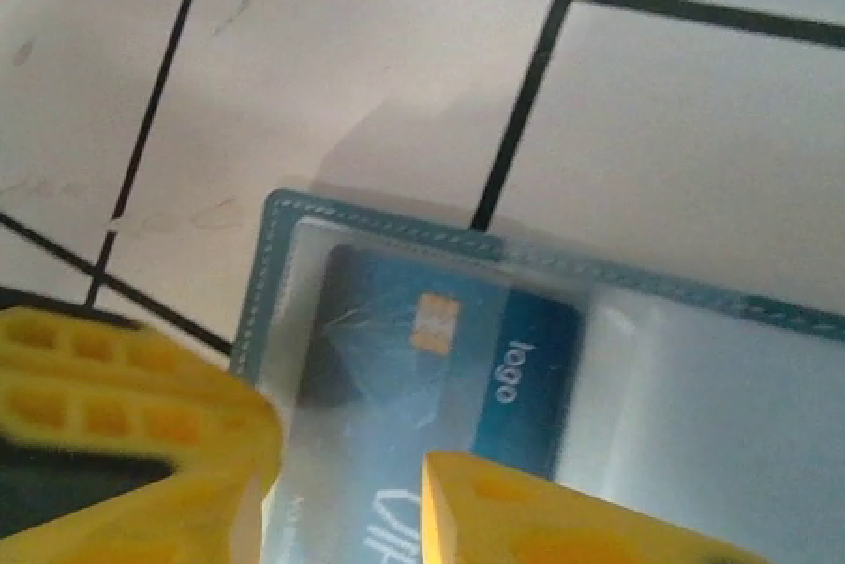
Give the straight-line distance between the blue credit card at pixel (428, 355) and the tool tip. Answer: 2.2 in
